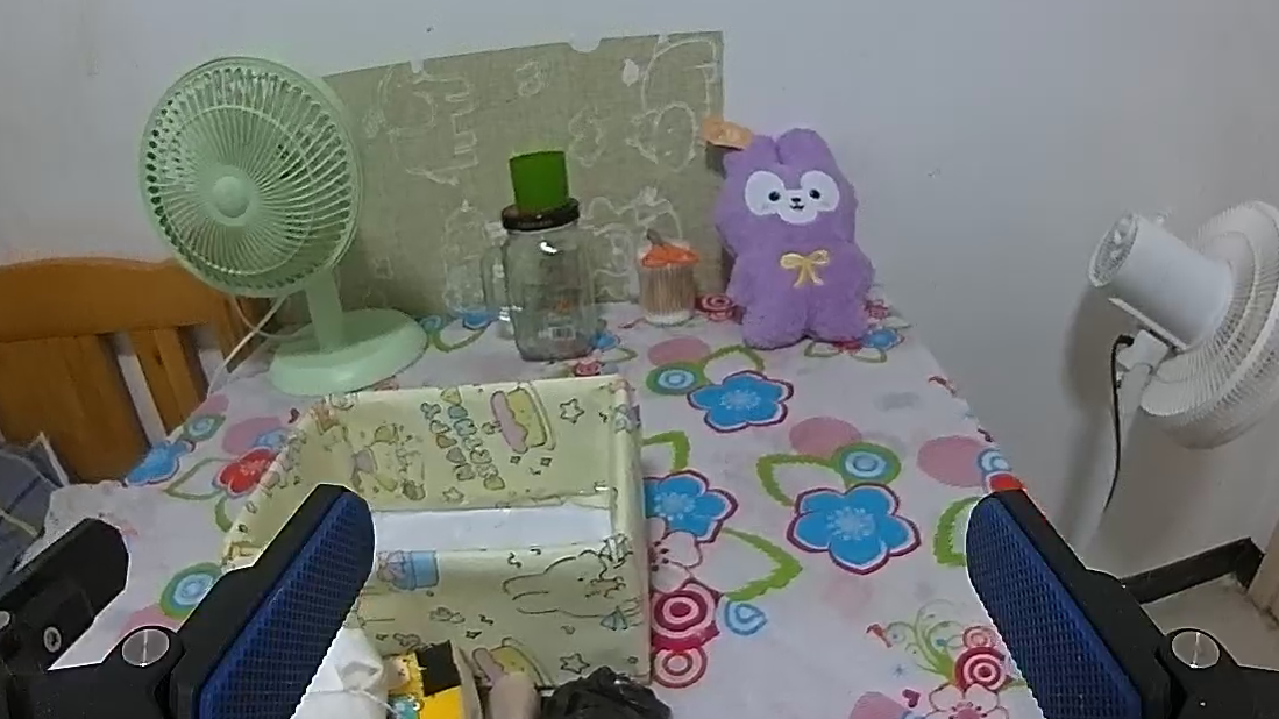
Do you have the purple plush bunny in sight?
Yes.
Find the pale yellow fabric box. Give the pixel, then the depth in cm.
489,517, 42.8 cm
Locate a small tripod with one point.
Not in view.
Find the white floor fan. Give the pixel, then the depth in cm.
1210,325, 60.9 cm
